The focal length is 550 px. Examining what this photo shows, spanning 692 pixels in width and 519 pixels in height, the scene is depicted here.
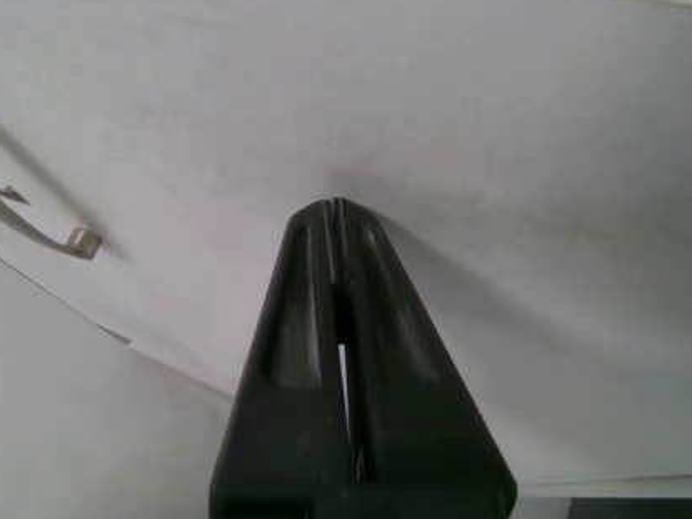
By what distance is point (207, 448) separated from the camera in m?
0.881

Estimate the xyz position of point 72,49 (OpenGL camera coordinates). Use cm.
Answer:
(-7.4, 5.7, -14.0)

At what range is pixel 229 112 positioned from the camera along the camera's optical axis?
136mm

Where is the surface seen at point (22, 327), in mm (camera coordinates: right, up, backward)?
(-598, -126, -965)

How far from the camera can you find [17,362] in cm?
94.2

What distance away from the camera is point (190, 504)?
0.858m

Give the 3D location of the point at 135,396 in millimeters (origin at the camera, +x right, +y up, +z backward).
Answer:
(-360, -233, -914)

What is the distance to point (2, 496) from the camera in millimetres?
872

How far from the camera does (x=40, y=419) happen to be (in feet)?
2.976

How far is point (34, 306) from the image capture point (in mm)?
978

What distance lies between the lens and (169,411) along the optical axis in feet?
2.969

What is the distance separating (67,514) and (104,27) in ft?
3.128

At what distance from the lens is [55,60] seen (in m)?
0.149

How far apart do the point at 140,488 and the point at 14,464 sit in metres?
0.232

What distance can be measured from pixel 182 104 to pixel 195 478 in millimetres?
851
